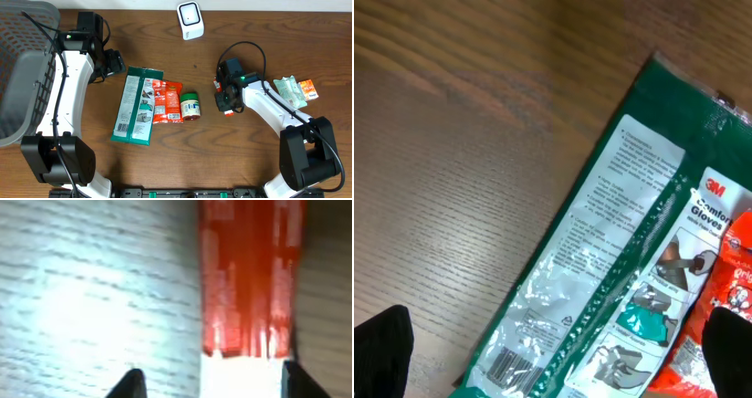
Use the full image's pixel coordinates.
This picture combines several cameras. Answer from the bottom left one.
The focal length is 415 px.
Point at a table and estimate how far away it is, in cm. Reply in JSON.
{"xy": [30, 277], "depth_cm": 12.5}
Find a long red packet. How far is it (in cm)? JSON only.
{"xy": [246, 212], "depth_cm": 10.9}
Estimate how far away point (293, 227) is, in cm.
11.4
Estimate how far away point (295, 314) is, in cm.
12.9
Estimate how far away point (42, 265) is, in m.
0.124
